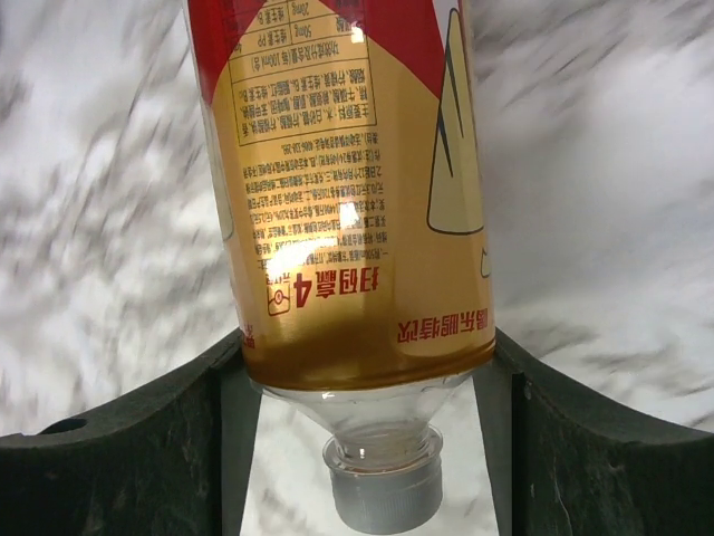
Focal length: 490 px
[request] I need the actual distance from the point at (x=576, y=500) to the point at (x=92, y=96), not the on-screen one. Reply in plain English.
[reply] Just about 11.0 inches.
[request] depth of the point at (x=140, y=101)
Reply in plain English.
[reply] 9.6 inches or so.
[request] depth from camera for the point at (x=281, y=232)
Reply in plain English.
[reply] Depth: 3.7 inches.
